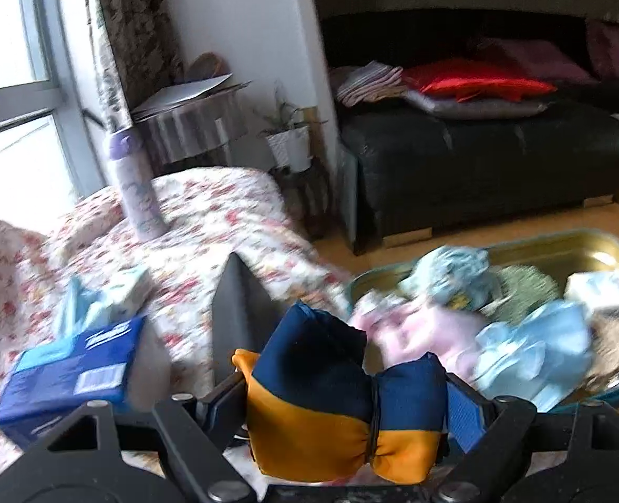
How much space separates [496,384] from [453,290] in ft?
0.238

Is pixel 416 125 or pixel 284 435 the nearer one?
pixel 284 435

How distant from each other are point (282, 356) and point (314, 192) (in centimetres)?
116.3

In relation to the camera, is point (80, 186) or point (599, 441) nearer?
point (599, 441)

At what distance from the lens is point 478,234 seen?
1111 mm

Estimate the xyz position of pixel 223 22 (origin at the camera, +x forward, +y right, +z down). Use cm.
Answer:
(111.0, -29.6, -75.4)

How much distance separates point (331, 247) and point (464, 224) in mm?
430

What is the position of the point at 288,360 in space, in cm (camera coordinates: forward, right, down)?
(11.4, -0.7, 3.2)

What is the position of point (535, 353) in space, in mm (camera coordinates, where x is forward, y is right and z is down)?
(190, 128, 57)

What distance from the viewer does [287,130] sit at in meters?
1.189

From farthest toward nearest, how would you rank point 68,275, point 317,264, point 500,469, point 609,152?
1. point 609,152
2. point 68,275
3. point 317,264
4. point 500,469

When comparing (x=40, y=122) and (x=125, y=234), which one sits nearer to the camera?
(x=125, y=234)

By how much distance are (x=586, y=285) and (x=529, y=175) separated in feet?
2.994

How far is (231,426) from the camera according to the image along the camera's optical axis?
99 millimetres

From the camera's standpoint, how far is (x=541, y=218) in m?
1.114

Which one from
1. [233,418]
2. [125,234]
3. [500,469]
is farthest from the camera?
[125,234]

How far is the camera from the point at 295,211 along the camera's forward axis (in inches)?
51.49

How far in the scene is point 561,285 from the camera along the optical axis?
31.6 cm

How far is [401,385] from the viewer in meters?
0.115

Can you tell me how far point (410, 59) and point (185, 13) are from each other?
144.0 centimetres

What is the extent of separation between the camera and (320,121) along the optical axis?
126.2 cm

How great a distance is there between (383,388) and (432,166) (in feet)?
3.232

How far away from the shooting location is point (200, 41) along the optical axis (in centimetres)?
113.6
